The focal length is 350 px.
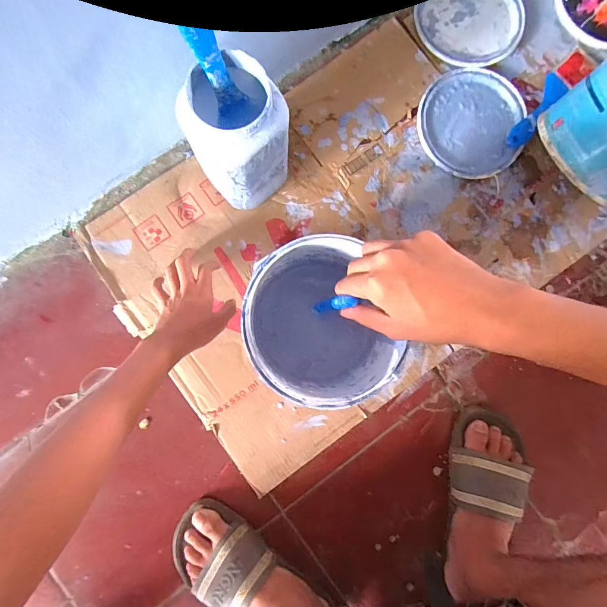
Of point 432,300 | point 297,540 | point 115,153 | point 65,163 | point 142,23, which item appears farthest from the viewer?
point 297,540

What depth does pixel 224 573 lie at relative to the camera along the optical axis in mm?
472

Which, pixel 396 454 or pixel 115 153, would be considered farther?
pixel 396 454

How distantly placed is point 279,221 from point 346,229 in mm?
105

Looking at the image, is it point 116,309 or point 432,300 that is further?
point 116,309

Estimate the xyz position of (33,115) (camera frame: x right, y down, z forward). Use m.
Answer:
(-0.273, -0.189, 0.355)

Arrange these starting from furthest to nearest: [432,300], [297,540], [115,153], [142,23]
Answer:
[297,540] > [115,153] > [142,23] > [432,300]

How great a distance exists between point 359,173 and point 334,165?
1.69 inches

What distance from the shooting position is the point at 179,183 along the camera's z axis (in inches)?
21.58

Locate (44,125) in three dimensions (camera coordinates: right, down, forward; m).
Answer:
(-0.274, -0.188, 0.373)

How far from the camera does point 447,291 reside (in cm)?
26.0

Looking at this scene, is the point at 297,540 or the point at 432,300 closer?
the point at 432,300

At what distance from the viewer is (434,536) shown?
1.781 feet

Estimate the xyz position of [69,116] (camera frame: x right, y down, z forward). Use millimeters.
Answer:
(-256, -204, 385)

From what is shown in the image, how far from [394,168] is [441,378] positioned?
13.69 inches

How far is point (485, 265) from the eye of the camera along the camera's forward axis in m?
0.581

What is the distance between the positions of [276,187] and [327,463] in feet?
1.428

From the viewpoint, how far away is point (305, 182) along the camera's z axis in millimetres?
558

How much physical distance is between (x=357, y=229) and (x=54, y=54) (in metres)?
0.409

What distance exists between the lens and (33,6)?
274mm

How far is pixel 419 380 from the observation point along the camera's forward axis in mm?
557

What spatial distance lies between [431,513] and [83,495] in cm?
49.2

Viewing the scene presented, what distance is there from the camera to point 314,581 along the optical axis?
0.538 meters
